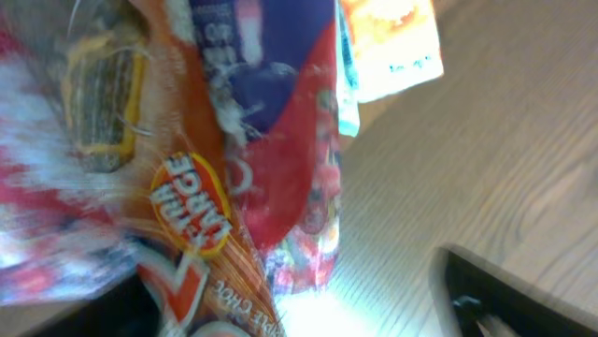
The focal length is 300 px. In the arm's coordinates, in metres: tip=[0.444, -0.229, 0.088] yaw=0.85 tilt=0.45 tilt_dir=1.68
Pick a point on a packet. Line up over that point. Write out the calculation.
Packet: at (152, 150)
Where the gripper would land: (292, 273)
Error right in the image: about -0.040 m
Error up in the image: about 0.041 m
Image right, in the arm's axes = (cos(yaw), sin(yaw)) = (cos(0.85), sin(0.85)) = (0.660, 0.751)
Image up, in the arm's axes = (-sin(yaw), cos(yaw)) = (-0.751, 0.660)
Move = error right * image right + error up * image up = -0.040 * (0.660, 0.751) + 0.041 * (-0.751, 0.660) = (-0.057, -0.003) m
New position = tip + move = (0.444, -0.229) + (-0.057, -0.003) = (0.387, -0.232) m
Length of the move = sqrt((-0.057)^2 + (-0.003)^2) = 0.057 m
Lined up already (within 0.02 m)? 0.057 >= 0.02, so no
